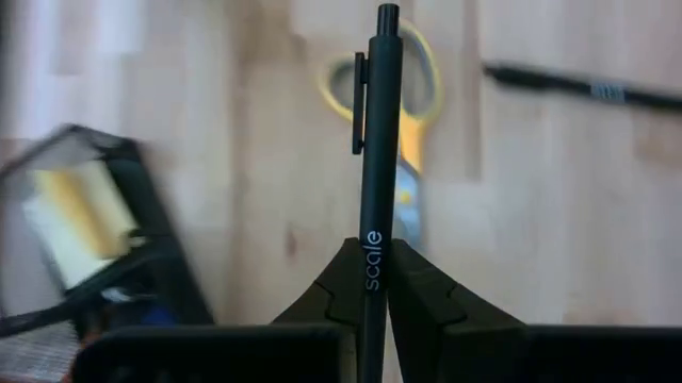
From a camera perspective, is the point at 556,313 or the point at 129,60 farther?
the point at 129,60

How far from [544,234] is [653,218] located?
6.1 centimetres

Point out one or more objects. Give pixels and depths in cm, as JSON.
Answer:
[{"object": "dark pen", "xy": [372, 182], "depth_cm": 9.4}]

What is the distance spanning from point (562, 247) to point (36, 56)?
0.427 meters

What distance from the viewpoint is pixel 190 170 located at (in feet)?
0.842

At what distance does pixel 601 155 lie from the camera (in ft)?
0.682

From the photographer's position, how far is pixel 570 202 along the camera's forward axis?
20.9 cm

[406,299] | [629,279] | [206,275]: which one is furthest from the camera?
[206,275]

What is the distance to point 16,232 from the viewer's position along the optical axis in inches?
10.54

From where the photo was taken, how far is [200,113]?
0.258m

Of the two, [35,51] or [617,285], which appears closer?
[617,285]

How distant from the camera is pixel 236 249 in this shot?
0.246m

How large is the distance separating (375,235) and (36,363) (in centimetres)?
29.5

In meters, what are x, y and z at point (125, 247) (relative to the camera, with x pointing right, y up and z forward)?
(-0.157, -0.038, 0.247)

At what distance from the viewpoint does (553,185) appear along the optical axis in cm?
21.2

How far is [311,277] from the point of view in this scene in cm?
23.4

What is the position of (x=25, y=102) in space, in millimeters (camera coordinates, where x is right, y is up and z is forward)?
(-270, 78, 289)

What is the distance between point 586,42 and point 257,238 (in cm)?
24.9
